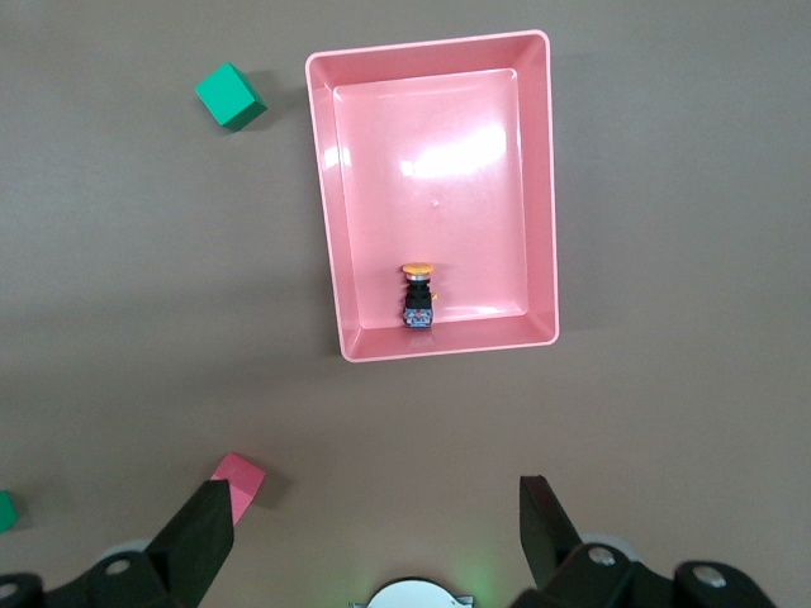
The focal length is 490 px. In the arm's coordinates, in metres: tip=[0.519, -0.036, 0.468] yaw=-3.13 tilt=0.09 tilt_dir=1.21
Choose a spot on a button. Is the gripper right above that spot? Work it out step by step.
Button: pixel (418, 293)
Going straight down, the gripper lands at: (408, 280)
Error right in the image: about 0.013 m
Error up in the image: about -0.015 m
Image right, in the arm's axes = (cos(yaw), sin(yaw)) = (cos(-3.13), sin(-3.13)) = (-1.000, -0.012)
Image up, in the arm's axes = (-sin(yaw), cos(yaw)) = (0.012, -1.000)
Move = error right * image right + error up * image up = 0.013 * (-1.000, -0.012) + (-0.015) * (0.012, -1.000) = (-0.013, 0.015) m
New position = tip + move = (0.519, -0.036) + (-0.013, 0.015) = (0.506, -0.021) m
Distance to move = sqrt((-0.013)^2 + 0.015^2) = 0.01985 m
Lined up (within 0.02 m)? 0.01985 < 0.02, so yes
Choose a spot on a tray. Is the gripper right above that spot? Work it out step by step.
Tray: pixel (328, 203)
Going straight down, the gripper lands at: (408, 280)
Error right in the image: about -0.084 m
Error up in the image: about 0.094 m
Image right, in the arm's axes = (cos(yaw), sin(yaw)) = (cos(-3.13), sin(-3.13)) = (-1.000, -0.012)
Image up, in the arm's axes = (-sin(yaw), cos(yaw)) = (0.012, -1.000)
Move = error right * image right + error up * image up = -0.084 * (-1.000, -0.012) + 0.094 * (0.012, -1.000) = (0.085, -0.093) m
New position = tip + move = (0.519, -0.036) + (0.085, -0.093) = (0.604, -0.129) m
Distance to move = sqrt(0.085^2 + (-0.093)^2) = 0.126 m
Lined up (within 0.02 m)? 0.126 >= 0.02, so no
